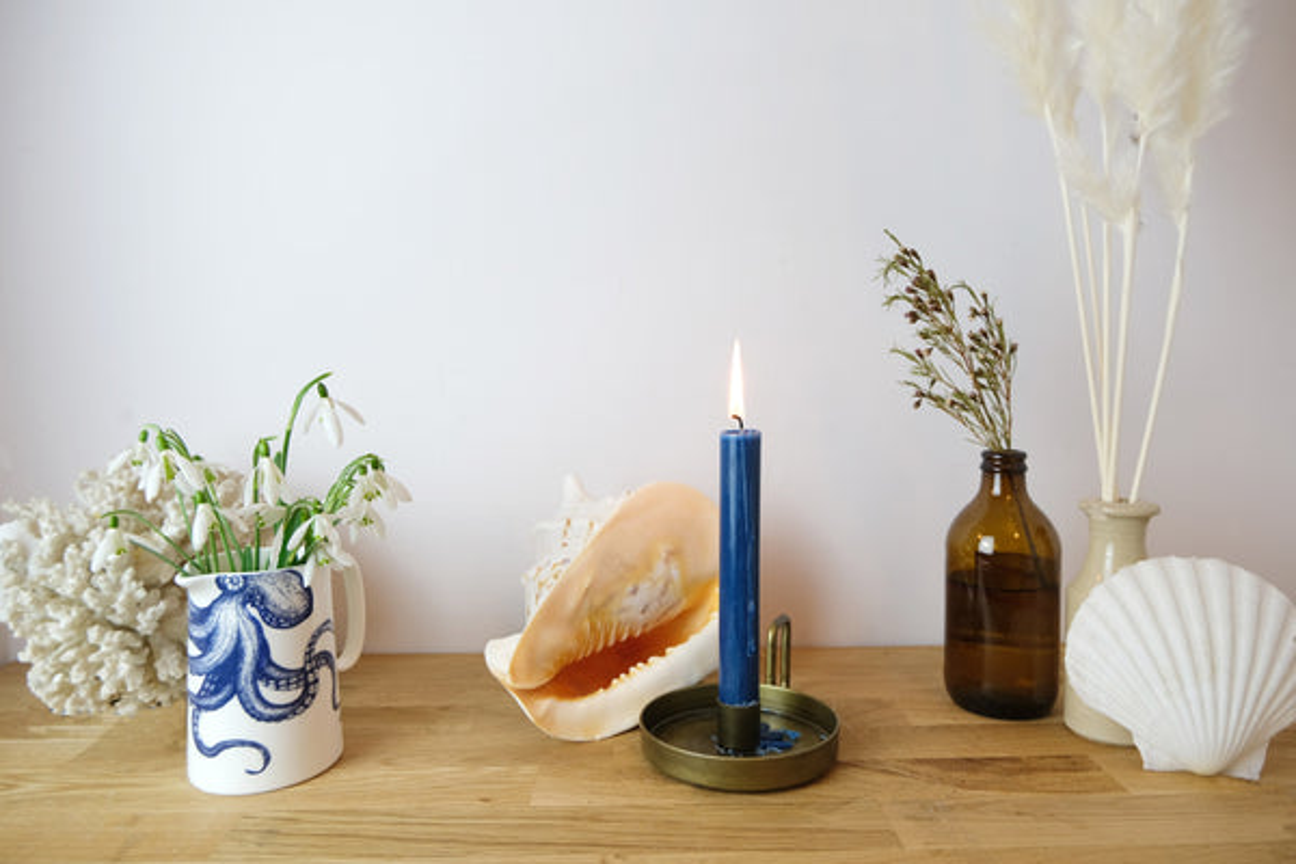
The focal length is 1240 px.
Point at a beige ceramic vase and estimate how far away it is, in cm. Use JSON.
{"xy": [1098, 567], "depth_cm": 72.1}
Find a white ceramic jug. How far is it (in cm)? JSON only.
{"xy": [266, 677], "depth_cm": 64.6}
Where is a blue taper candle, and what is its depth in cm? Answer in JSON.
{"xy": [737, 575], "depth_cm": 65.3}
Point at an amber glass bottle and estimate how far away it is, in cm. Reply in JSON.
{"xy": [1003, 597], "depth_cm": 73.6}
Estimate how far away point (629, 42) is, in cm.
84.5
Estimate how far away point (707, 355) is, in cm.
86.4
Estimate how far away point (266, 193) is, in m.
0.851
